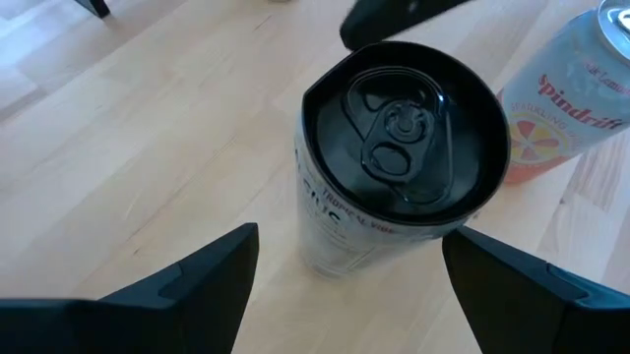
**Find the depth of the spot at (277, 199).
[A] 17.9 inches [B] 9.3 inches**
B

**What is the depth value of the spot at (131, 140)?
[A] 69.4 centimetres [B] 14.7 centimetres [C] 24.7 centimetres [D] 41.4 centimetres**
C

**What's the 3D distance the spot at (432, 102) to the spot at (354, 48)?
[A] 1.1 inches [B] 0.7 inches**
A

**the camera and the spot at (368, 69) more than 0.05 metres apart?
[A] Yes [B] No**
A

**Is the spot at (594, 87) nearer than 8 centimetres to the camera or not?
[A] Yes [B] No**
B

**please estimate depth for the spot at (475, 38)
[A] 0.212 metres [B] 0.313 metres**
B

